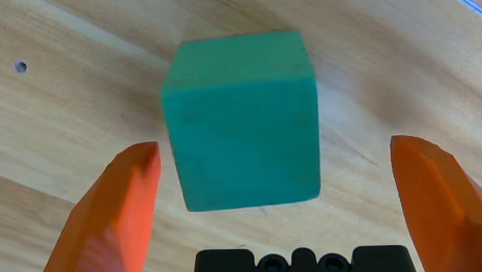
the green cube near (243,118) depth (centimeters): 10.6
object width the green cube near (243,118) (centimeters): 3.9
